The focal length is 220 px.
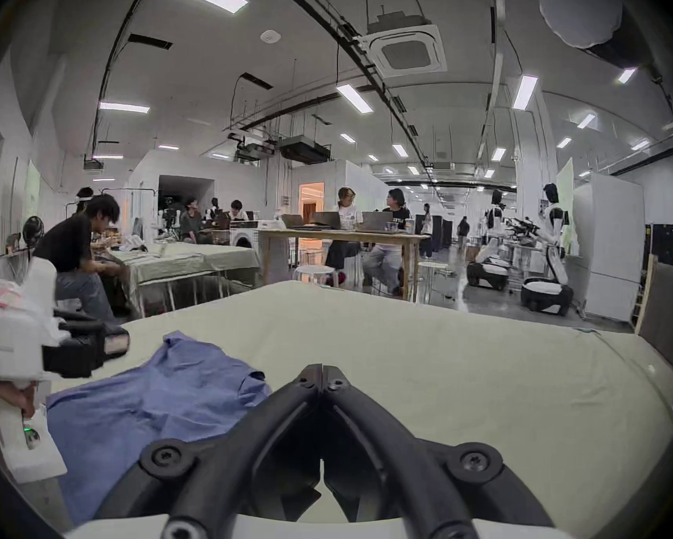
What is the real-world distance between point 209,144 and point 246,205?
2876 mm

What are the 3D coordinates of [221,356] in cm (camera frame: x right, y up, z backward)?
(-26.0, -19.8, -43.6)

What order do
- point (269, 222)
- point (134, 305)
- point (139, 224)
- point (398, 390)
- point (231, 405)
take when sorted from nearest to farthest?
point (231, 405) → point (398, 390) → point (134, 305) → point (269, 222) → point (139, 224)

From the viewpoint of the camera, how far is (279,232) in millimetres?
2184

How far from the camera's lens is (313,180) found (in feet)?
24.073

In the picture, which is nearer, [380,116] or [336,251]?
[336,251]

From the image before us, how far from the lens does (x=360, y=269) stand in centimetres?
308.9

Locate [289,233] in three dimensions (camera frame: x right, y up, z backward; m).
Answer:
(-0.465, 0.353, -2.140)

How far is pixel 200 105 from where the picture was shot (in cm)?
478.9

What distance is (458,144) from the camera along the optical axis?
6903 millimetres

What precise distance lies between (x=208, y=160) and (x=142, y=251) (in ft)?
18.537

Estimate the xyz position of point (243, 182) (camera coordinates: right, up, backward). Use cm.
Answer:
(-315.2, 295.3, -675.9)

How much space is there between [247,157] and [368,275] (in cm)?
637.2

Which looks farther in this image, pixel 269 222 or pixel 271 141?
pixel 271 141

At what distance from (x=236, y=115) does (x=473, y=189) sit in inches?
353.43

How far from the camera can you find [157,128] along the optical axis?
478.3cm

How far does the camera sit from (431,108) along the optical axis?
17.765ft

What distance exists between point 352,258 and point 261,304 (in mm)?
2233

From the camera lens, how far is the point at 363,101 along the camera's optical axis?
3.568 m

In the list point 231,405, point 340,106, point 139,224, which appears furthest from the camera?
point 340,106

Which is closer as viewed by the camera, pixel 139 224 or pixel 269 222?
pixel 269 222

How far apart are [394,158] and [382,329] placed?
9027 millimetres

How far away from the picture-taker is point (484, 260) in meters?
3.034
